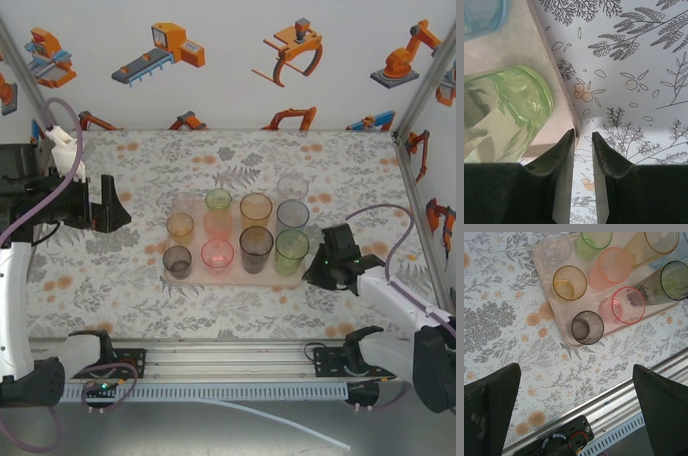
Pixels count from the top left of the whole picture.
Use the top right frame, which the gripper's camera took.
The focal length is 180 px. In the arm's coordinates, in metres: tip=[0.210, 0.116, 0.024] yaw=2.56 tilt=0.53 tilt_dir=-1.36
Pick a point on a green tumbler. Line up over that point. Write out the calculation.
Green tumbler: pixel (505, 107)
Going straight down, the gripper lands at: (589, 125)
Offset right in the image ≈ -0.067 m
Offset up in the image ≈ 0.016 m
Image right, in the arm's axes = (cos(yaw), sin(yaw)) = (cos(2.56), sin(2.56)) = (-0.836, 0.549)
Image up, in the arm's axes = (-sin(yaw), cos(yaw)) = (-0.549, -0.836)
Move = offset right × image right + offset up × image up = -0.067 × (-0.836, 0.549) + 0.016 × (-0.549, -0.836) = (0.047, -0.050) m
Target = tip + move = (0.210, 0.116) + (0.047, -0.050) = (0.257, 0.066) m
Length of the move = √(0.047² + (-0.050)²) = 0.069 m
Lined up before moving (within 0.02 m)? 0.069 ≥ 0.02, so no
